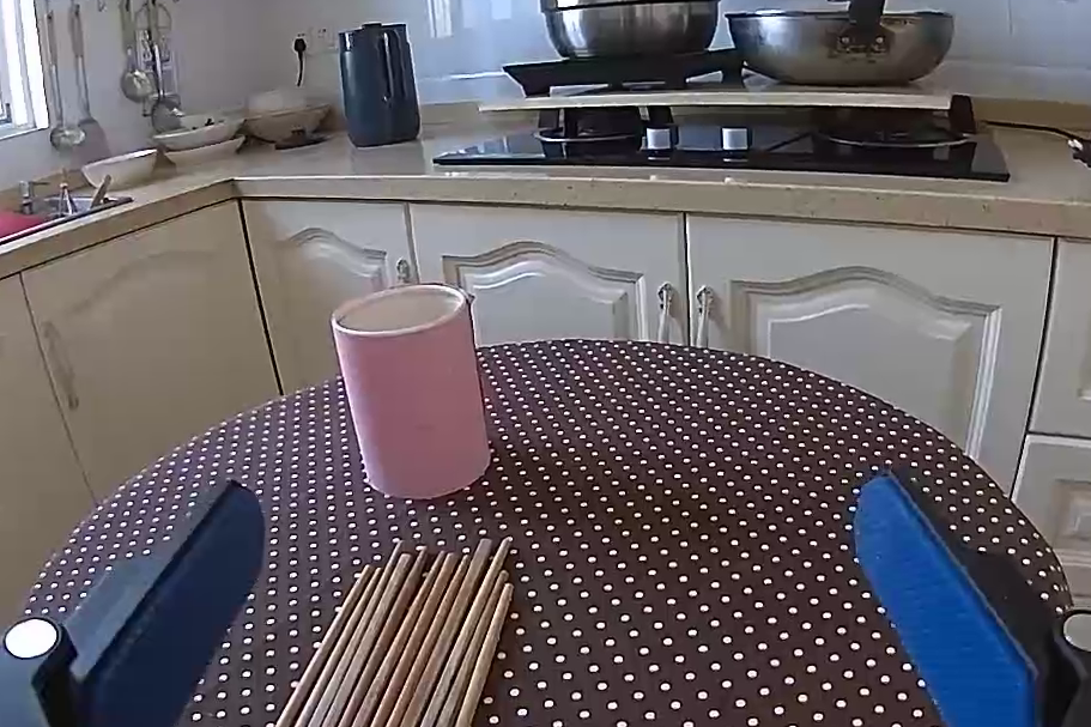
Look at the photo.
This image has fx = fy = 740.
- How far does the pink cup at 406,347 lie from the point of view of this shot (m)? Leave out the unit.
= 0.400
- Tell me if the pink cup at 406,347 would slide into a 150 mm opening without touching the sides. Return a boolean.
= true
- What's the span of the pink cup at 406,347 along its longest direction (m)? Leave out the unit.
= 0.135
